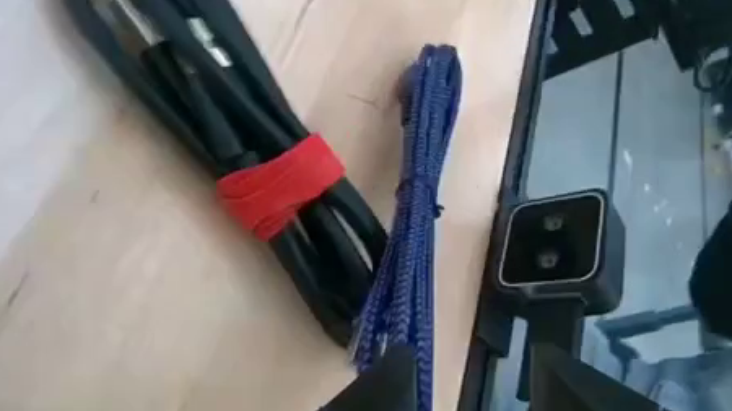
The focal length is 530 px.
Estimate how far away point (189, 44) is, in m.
0.122
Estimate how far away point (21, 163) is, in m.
0.111
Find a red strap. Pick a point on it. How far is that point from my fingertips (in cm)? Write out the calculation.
Where the fingertips would meet: pixel (477, 371), depth ~ 11.0 cm
Red strap: pixel (267, 190), depth ~ 13.4 cm
Forward = object depth - fingertip depth = 13.4 - 11.0 = 2.4 cm
Right of the fingertips ~ -5.1 cm
Down from the fingertips ~ -4.2 cm
Straight-line distance = sqrt(forward**2 + right**2 + down**2) = sqrt(2.4**2 + (-5.1)**2 + (-4.2)**2) = 7.0 cm
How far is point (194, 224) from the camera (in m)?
0.138
